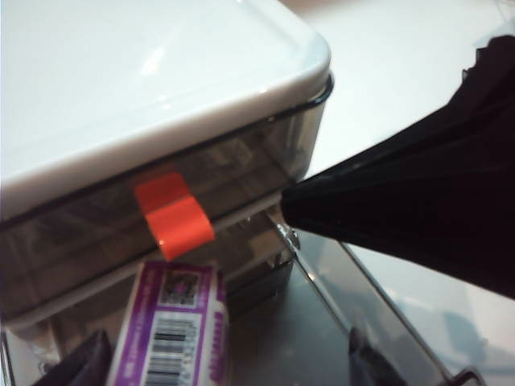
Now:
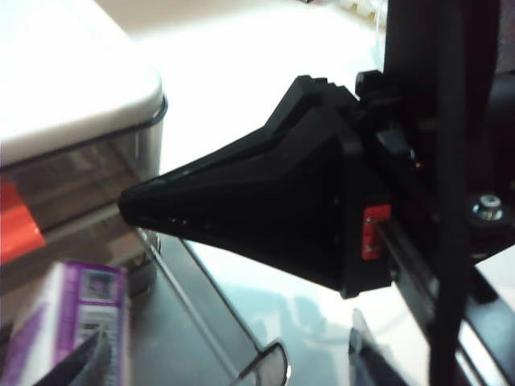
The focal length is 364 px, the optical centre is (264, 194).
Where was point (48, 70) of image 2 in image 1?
[207, 55]
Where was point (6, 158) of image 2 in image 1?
[173, 147]
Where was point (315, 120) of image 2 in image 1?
out of view
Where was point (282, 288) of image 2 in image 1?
[428, 301]
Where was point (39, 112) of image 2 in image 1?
[203, 97]
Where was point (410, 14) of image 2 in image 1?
out of view
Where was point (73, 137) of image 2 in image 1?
[234, 123]
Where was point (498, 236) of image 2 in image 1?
moved
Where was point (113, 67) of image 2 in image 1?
[270, 48]
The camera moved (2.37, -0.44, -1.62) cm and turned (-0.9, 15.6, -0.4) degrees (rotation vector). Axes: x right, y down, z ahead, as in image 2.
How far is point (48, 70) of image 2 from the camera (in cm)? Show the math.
In image 1: (207, 55)
Lens distortion: small
With the camera's turn undone = (207, 55) rotated by (0.9, -15.6, 0.4) degrees = (98, 35)
Shift in x = 98 - 48 = 50 px
Pixels from centre = 98 - 264 = -166 px
Depth = (focal length · move right - pixels from centre · move ahead) / shift = (364 · 2.37 - (-166) · (-1.62)) / 50 = (862.68 - 268.92) / 50 = 593.76 / 50 = 11.9 cm
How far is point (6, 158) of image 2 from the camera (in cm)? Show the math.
In image 1: (173, 147)
Lens distortion: small
With the camera's turn undone = (173, 147) rotated by (0.9, -15.6, 0.4) degrees = (57, 134)
Shift in x = 57 - 6 = 51 px
Pixels from centre = 57 - 264 = -207 px
Depth = (focal length · move right - pixels from centre · move ahead) / shift = (364 · 2.37 - (-207) · (-1.62)) / 51 = (862.68 - 335.34) / 51 = 527.34 / 51 = 10.3 cm
